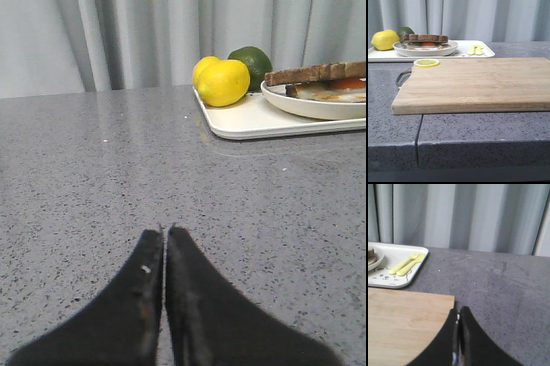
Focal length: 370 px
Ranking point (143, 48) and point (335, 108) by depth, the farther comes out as point (143, 48).
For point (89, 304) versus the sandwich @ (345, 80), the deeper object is the sandwich @ (345, 80).
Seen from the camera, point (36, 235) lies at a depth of 273 mm.
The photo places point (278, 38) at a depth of 686 mm.
